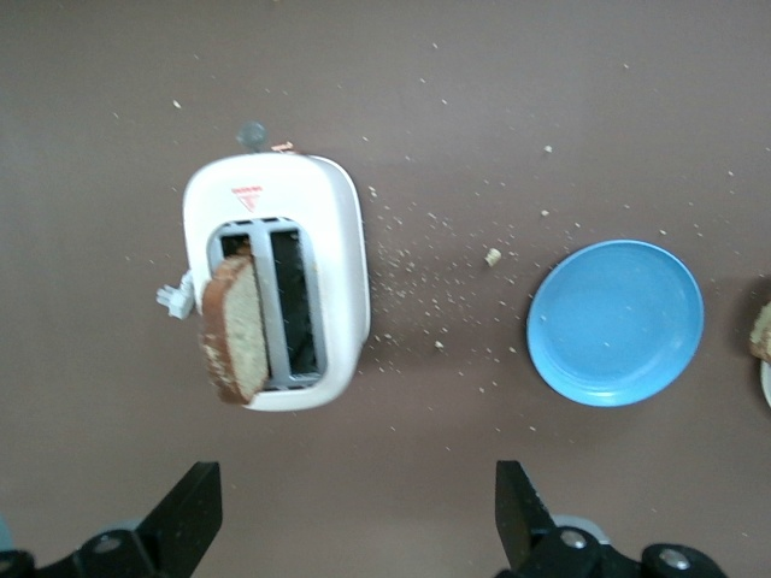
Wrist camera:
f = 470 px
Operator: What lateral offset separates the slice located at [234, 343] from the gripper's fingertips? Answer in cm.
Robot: left: 10.2cm
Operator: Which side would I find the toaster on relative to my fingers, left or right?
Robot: left
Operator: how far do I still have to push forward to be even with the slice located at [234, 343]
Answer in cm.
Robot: 17.3cm
